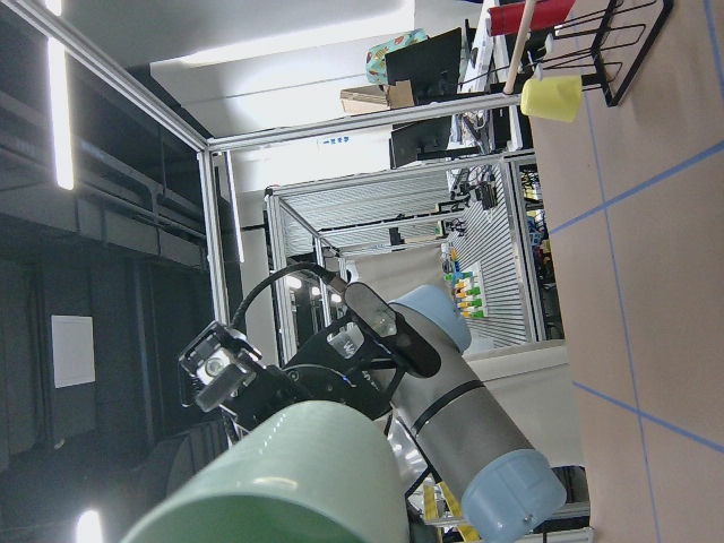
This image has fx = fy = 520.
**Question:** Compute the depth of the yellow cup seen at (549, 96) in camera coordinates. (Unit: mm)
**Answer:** 855 mm

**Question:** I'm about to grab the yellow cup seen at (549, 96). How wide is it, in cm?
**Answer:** 9 cm

